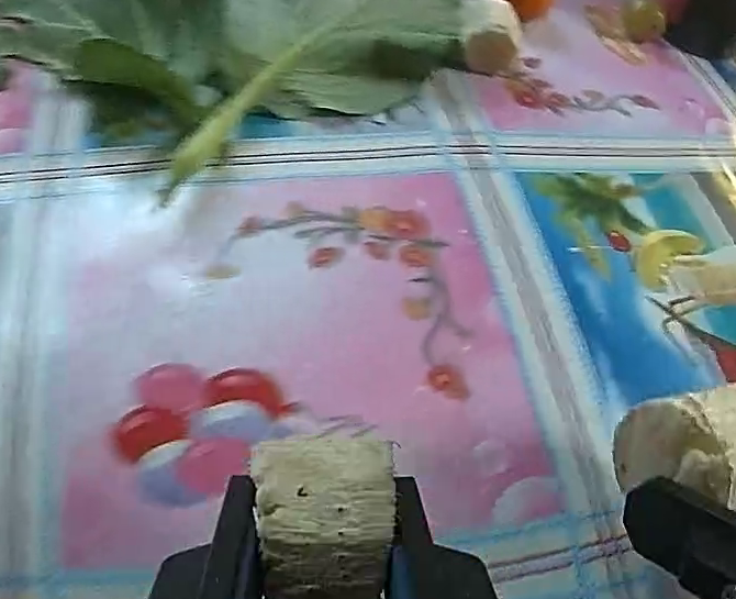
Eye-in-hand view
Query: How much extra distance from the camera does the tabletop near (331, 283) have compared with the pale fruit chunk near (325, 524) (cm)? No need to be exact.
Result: 9
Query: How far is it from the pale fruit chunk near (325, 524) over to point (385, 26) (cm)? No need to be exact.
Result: 22
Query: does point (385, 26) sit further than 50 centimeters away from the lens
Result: no
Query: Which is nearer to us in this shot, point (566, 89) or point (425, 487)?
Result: point (425, 487)
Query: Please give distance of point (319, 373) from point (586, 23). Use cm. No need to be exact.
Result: 23
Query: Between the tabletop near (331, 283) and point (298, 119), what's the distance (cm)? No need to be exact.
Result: 7
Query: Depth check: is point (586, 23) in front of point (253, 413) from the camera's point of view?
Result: no
